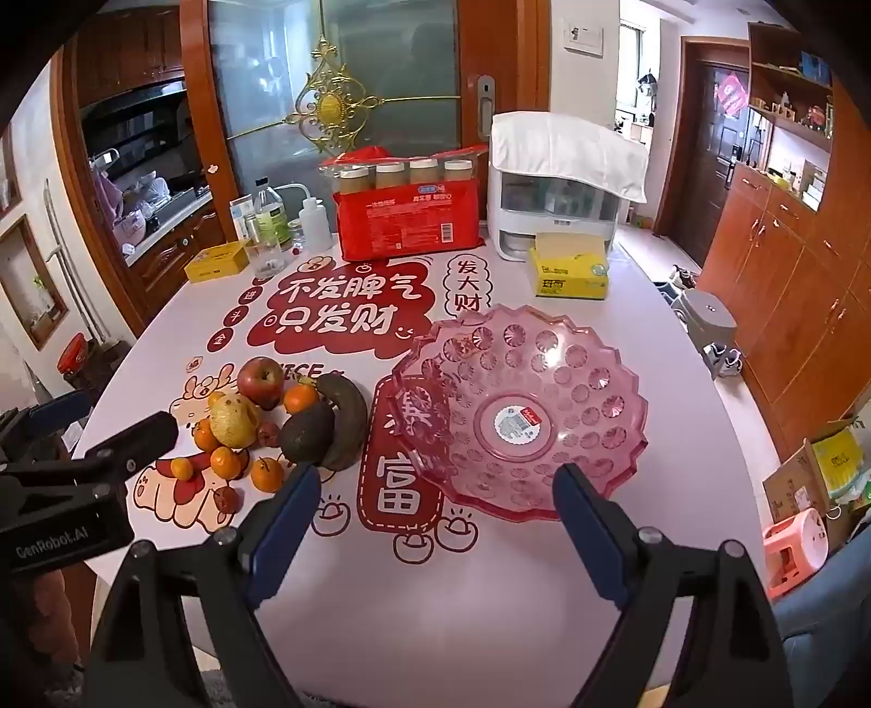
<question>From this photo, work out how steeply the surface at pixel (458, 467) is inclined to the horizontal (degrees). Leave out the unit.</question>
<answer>44</answer>
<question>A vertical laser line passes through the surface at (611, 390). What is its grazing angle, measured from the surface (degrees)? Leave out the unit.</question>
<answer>46</answer>
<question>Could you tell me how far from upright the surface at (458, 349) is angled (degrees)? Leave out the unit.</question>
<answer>43</answer>
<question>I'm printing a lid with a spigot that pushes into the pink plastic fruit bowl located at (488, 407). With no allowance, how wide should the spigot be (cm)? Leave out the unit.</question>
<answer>25.2</answer>
